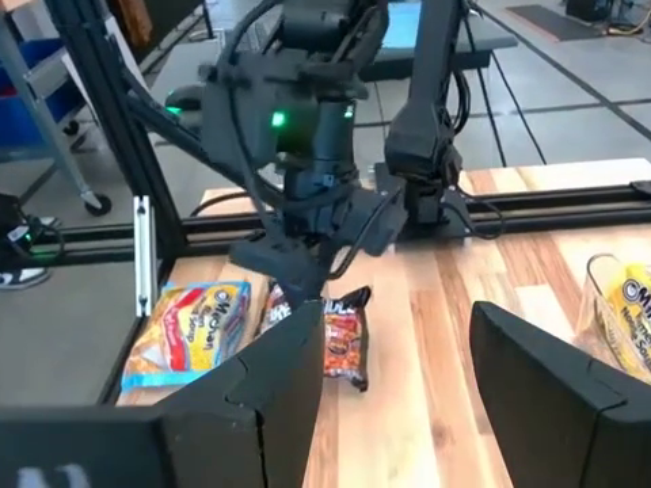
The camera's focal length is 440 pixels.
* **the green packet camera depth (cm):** Green packet not found.
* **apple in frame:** False.
